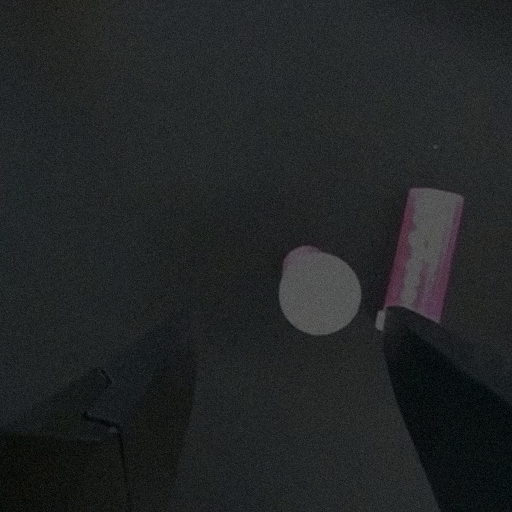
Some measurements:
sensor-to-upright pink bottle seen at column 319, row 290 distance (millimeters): 147
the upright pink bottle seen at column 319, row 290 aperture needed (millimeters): 26
